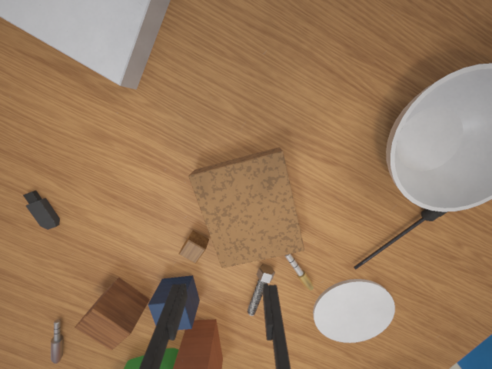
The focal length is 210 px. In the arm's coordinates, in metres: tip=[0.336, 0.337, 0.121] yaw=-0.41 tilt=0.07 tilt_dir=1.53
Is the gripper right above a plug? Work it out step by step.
Plug: pixel (300, 273)
Going straight down, the gripper lands at: (236, 217)
Offset right in the image ≈ 0.064 m
Offset up in the image ≈ -0.070 m
Image right, in the arm's axes = (cos(yaw), sin(yaw)) = (cos(-0.41), sin(-0.41)) = (0.917, -0.399)
Image up, in the arm's axes = (-sin(yaw), cos(yaw)) = (0.399, 0.917)
Move = offset right × image right + offset up × image up = 0.064 × (0.917, -0.399) + (-0.070) × (0.399, 0.917) = (0.031, -0.090) m
New position = tip + move = (0.336, 0.337) + (0.031, -0.090) = (0.367, 0.247) m
Distance to move = √(0.031² + (-0.090)²) = 0.095 m
Lined up (within 0.02 m)? 0.095 ≥ 0.02, so no
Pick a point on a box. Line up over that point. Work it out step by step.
Box: pixel (248, 207)
Going straight down, the gripper lands at: (236, 217)
Offset right in the image ≈ 0.011 m
Offset up in the image ≈ 0.010 m
Image right, in the arm's axes = (cos(yaw), sin(yaw)) = (cos(-0.41), sin(-0.41)) = (0.917, -0.399)
Image up, in the arm's axes = (-sin(yaw), cos(yaw)) = (0.399, 0.917)
Move = offset right × image right + offset up × image up = 0.011 × (0.917, -0.399) + 0.010 × (0.399, 0.917) = (0.014, 0.005) m
New position = tip + move = (0.336, 0.337) + (0.014, 0.005) = (0.350, 0.342) m
Distance to move = √(0.014² + 0.005²) = 0.015 m
Lined up before the move (within 0.02 m)? 0.015 < 0.02, so yes
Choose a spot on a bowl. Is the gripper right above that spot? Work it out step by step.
Bowl: pixel (446, 143)
Going straight down, the gripper lands at: (236, 217)
Offset right in the image ≈ 0.178 m
Offset up in the image ≈ 0.063 m
Image right, in the arm's axes = (cos(yaw), sin(yaw)) = (cos(-0.41), sin(-0.41)) = (0.917, -0.399)
Image up, in the arm's axes = (-sin(yaw), cos(yaw)) = (0.399, 0.917)
Move = offset right × image right + offset up × image up = 0.178 × (0.917, -0.399) + 0.063 × (0.399, 0.917) = (0.188, -0.013) m
New position = tip + move = (0.336, 0.337) + (0.188, -0.013) = (0.524, 0.324) m
Distance to move = √(0.188² + (-0.013)²) = 0.188 m
Lined up (within 0.02 m)? 0.188 ≥ 0.02, so no
